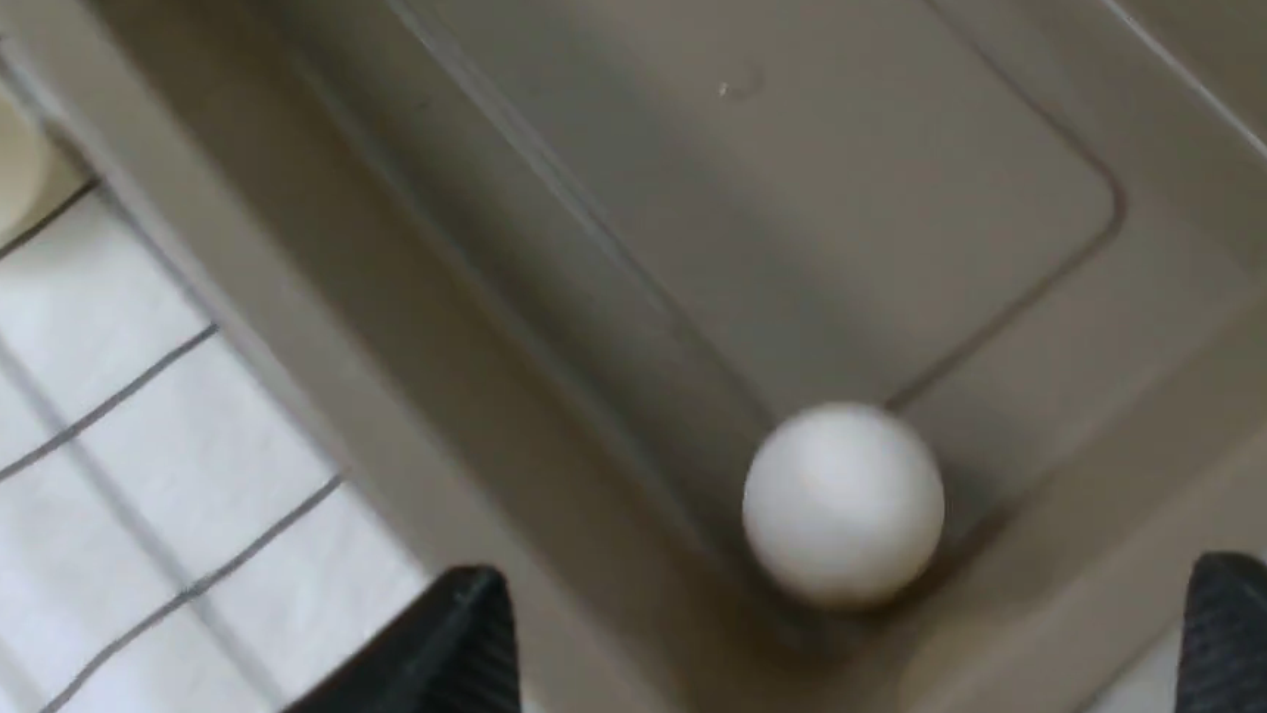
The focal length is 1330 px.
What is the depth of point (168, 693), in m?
0.28
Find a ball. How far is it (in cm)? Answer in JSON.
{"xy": [844, 500], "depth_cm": 24.6}
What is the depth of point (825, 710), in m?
0.24
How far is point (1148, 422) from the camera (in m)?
0.28
